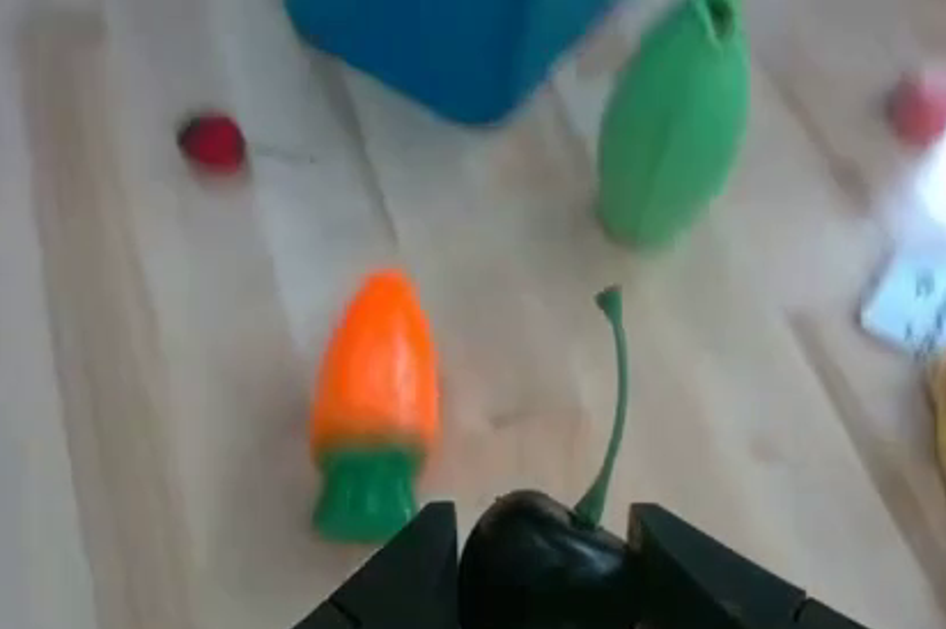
Zoomed in at the top of this image and scrolling down, which of the red cherry near [210, 136] or the dark cherry near [547, 568] comes into view first?
The red cherry.

If the red cherry near [210, 136] were pulled directly toward the dark cherry near [547, 568], would it move to the right or left in the image?
Right.

Relative to the red cherry near [210, 136], does the dark cherry near [547, 568] belong to the foreground or the background of the shot?
The foreground.

Suppose an object were set at the exact midpoint of the red cherry near [210, 136] and the dark cherry near [547, 568]. Would it show up right of the red cherry near [210, 136] in the image?
Yes.

A time-of-flight sensor at the camera times light round trips. Which gives the longer round trip: the red cherry near [210, 136] or the dark cherry near [547, 568]?
The red cherry.

